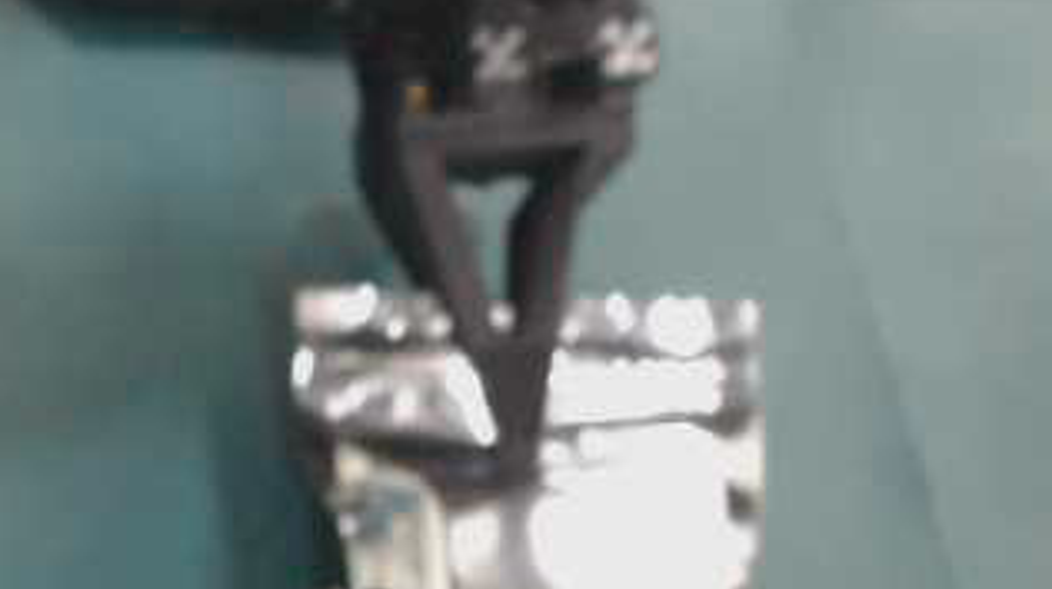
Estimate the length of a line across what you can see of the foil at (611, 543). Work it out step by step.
Actual size ~ 10.5 cm
Edges: (347, 572), (761, 527)
Size in pixels = sqrt((761 - 347)**2 + (572 - 527)**2) = 416 px
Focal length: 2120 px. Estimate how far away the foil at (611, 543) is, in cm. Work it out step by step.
Depth = focal length * actual size / size in pixels = 2120 * 10.5 / 416 = 53.5 cm
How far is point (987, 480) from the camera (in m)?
0.556
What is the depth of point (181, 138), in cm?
63.6
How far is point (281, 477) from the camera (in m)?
0.537
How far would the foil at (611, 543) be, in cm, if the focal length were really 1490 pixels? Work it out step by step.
Depth = focal length * actual size / size in pixels = 1490 * 10.5 / 416 = 37.6 cm
